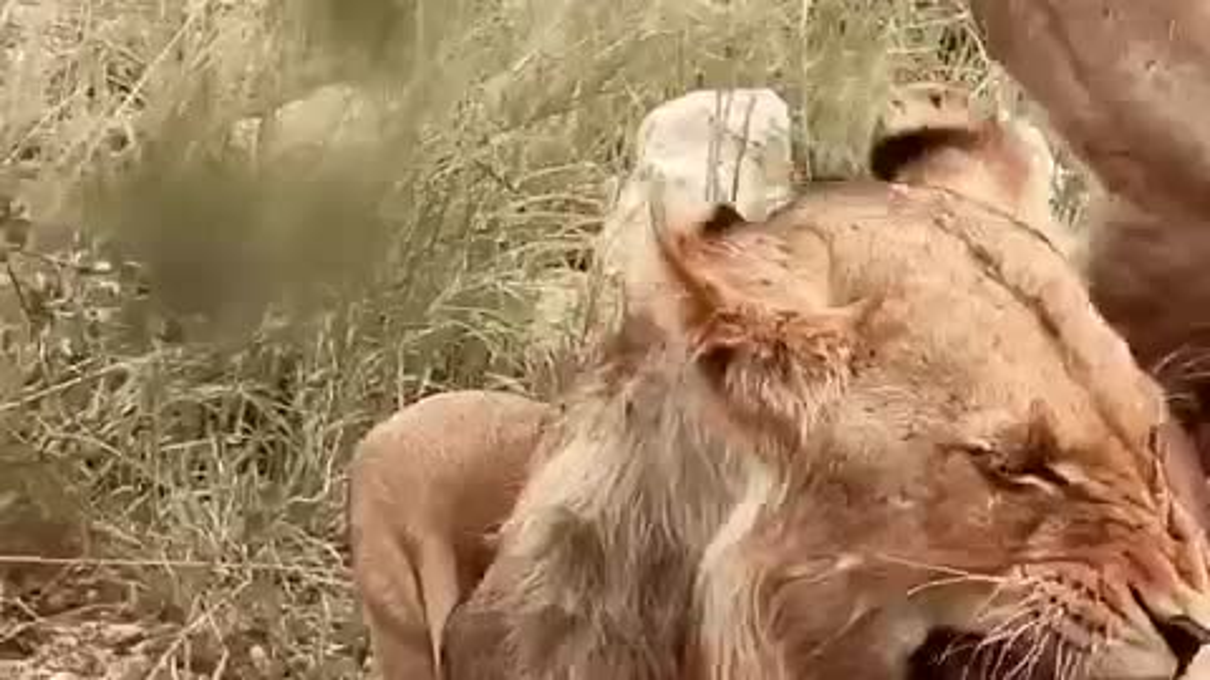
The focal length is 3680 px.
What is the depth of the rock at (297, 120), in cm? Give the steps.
Endpoints: (231, 128), (380, 114)
Physical size ≈ 14.3 cm
Size in the image = sqrt((380 - 231)^2 + (128 - 114)^2) = 150 px
Depth = focal length * physical size / size in the image = 3680 * 14.3 / 150 = 350.8 cm
